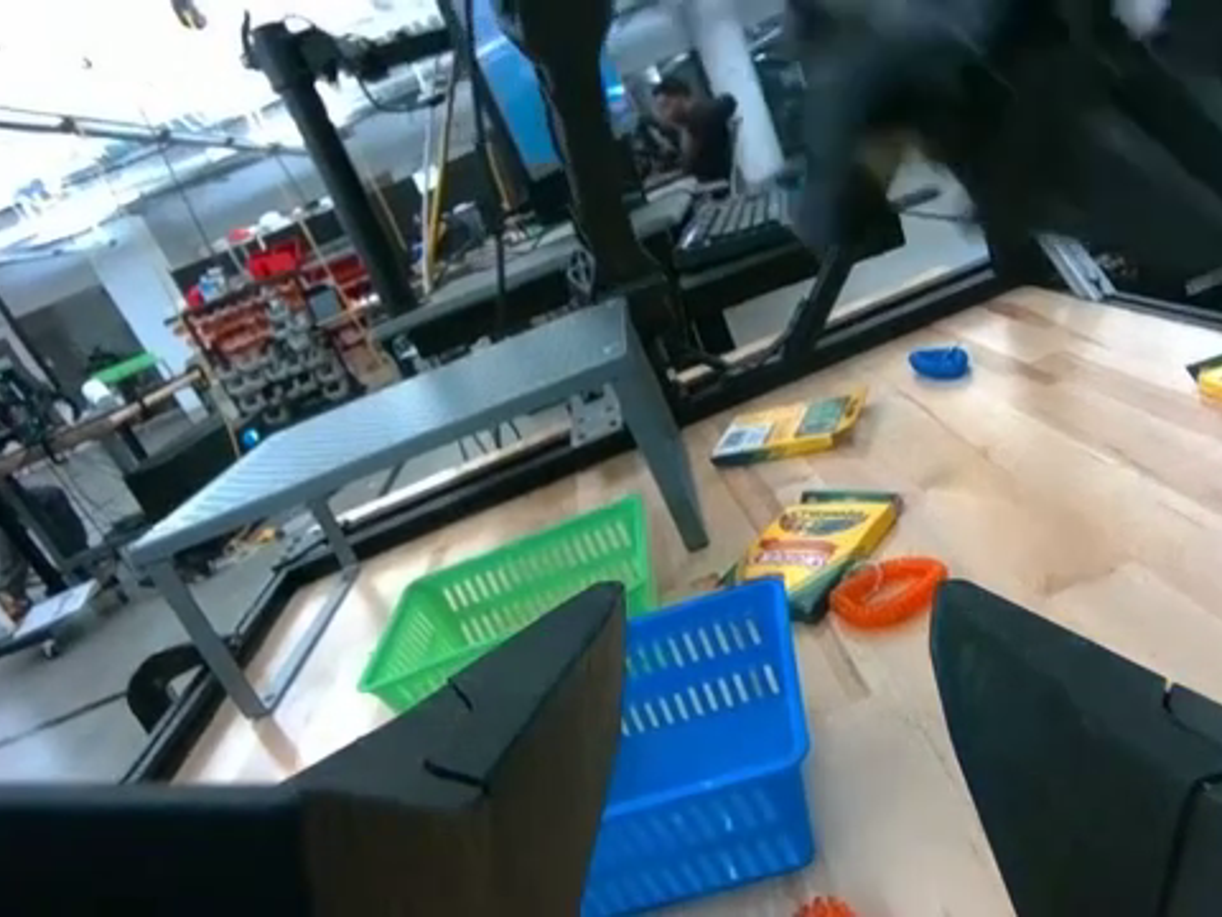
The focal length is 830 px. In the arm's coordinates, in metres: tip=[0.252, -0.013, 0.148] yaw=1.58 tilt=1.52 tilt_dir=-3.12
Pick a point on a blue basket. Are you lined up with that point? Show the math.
Blue basket: pixel (706, 824)
Spot straight below the gripper: below the image
Offset right in the image ≈ -0.064 m
Offset up in the image ≈ 0.107 m
Image right, in the arm's axes = (cos(yaw), sin(yaw)) = (cos(1.58), sin(1.58)) = (-0.009, 1.000)
Image up, in the arm's axes = (-sin(yaw), cos(yaw)) = (-1.000, -0.009)
Move = offset right · image right + offset up · image up = -0.064 · (-0.009, 1.000) + 0.107 · (-1.000, -0.009) = (-0.106, -0.065) m
Goal = tip + move = (0.252, -0.013) + (-0.106, -0.065) = (0.146, -0.078) m
Length of the move = √((-0.106)² + (-0.065)²) = 0.124 m
Lined up (within 0.02 m)? 0.124 ≥ 0.02, so no
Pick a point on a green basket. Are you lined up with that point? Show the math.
Green basket: pixel (479, 599)
Spot straight below the gripper: below the image
Offset right in the image ≈ -0.211 m
Offset up in the image ≈ 0.330 m
Image right, in the arm's axes = (cos(yaw), sin(yaw)) = (cos(1.58), sin(1.58)) = (-0.009, 1.000)
Image up, in the arm's axes = (-sin(yaw), cos(yaw)) = (-1.000, -0.009)
Move = offset right · image right + offset up · image up = -0.211 · (-0.009, 1.000) + 0.330 · (-1.000, -0.009) = (-0.328, -0.214) m
Goal = tip + move = (0.252, -0.013) + (-0.328, -0.214) = (-0.076, -0.227) m
Length of the move = √((-0.328)² + (-0.214)²) = 0.392 m
Lined up (within 0.02 m)? 0.392 ≥ 0.02, so no
